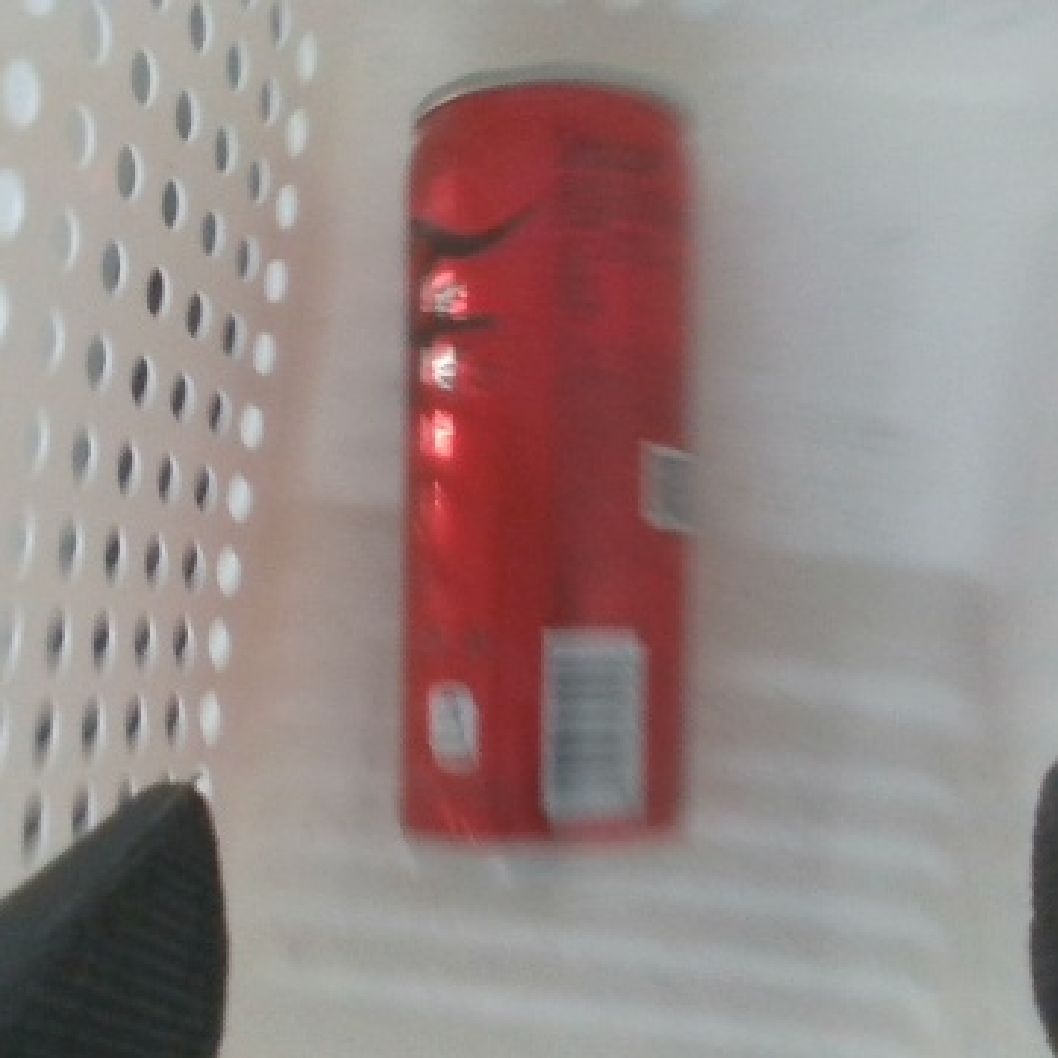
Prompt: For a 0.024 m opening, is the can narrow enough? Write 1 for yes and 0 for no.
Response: 0

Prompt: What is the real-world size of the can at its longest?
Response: 0.133 m

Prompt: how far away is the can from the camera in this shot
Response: 0.235 m

